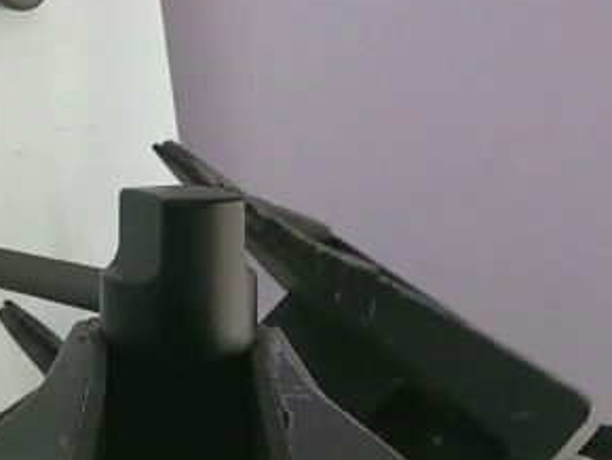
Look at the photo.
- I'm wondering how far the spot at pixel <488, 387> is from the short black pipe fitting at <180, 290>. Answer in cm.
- about 12.2 centimetres
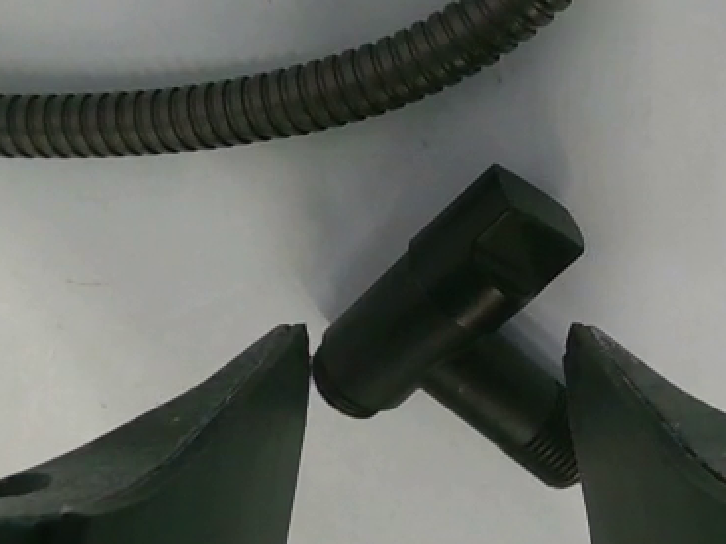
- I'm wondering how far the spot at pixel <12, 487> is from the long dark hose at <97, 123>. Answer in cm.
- about 10.2 centimetres
